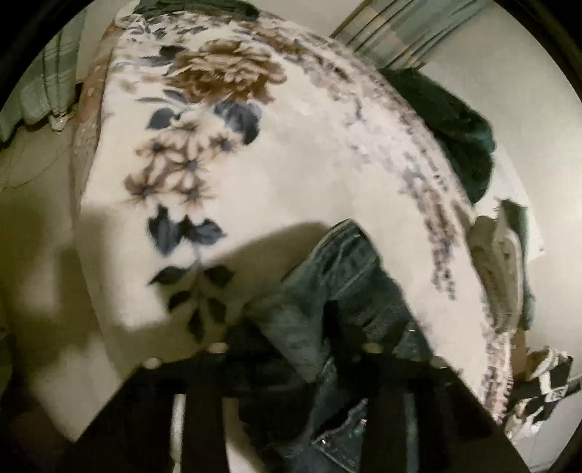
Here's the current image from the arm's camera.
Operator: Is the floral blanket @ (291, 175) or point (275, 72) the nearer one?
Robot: The floral blanket @ (291, 175).
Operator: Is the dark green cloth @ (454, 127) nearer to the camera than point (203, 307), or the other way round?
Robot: Point (203, 307).
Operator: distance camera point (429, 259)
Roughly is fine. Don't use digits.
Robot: Twenty-five centimetres.
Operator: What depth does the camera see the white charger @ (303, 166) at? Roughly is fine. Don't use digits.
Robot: Not in view.
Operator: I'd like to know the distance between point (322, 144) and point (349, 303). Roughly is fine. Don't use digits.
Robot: Seventeen centimetres.
